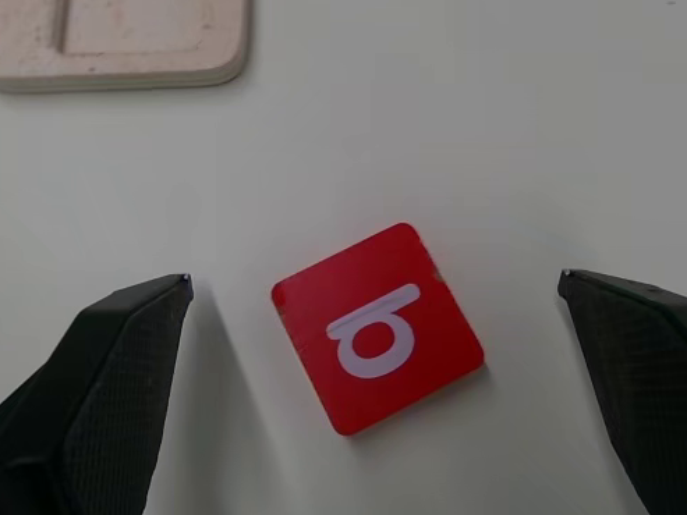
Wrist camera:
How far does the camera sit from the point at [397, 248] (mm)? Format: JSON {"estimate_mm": 112}
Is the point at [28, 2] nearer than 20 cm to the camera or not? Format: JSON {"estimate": true}
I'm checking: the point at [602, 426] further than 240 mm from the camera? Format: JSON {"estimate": false}
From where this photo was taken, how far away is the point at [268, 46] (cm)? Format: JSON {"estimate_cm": 13.6}
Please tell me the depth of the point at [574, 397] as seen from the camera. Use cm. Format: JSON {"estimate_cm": 11.4}
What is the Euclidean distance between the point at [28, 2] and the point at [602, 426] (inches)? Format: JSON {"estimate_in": 6.5}
